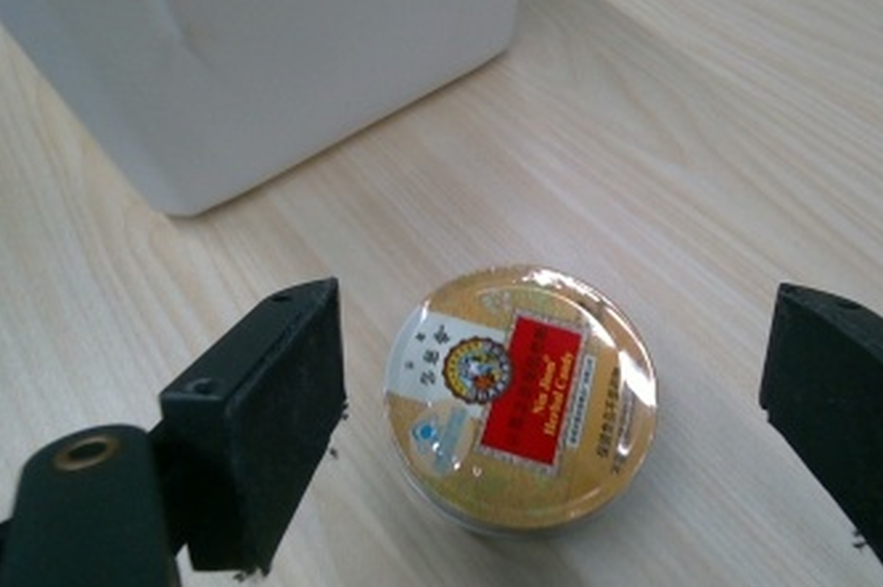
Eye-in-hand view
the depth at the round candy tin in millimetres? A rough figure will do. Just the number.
145

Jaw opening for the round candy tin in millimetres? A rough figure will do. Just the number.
67

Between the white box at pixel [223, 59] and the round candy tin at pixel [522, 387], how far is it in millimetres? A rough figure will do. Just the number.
117

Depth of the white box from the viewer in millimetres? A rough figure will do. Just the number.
153

